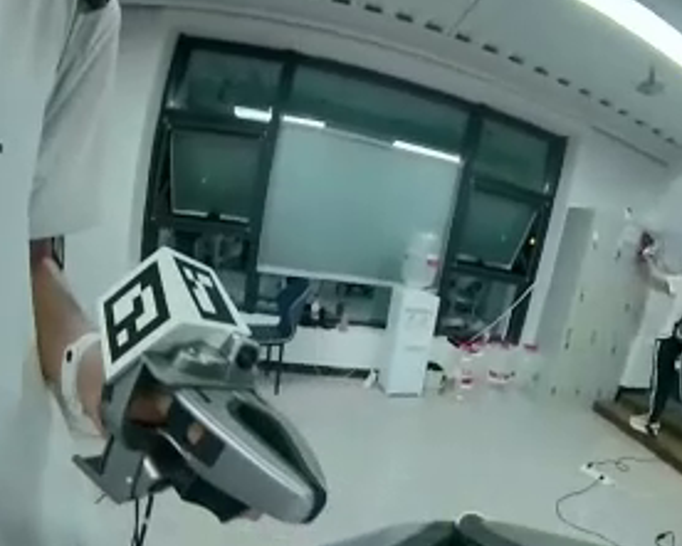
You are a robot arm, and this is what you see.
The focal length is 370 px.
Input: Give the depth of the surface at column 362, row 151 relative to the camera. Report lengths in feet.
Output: 10.5 feet
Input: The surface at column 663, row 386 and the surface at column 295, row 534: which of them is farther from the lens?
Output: the surface at column 663, row 386
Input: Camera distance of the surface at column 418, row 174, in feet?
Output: 10.6 feet
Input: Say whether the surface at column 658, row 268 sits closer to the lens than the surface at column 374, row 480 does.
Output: no
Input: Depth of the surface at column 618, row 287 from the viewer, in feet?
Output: 8.5 feet
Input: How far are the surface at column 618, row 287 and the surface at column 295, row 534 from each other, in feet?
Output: 9.9 feet
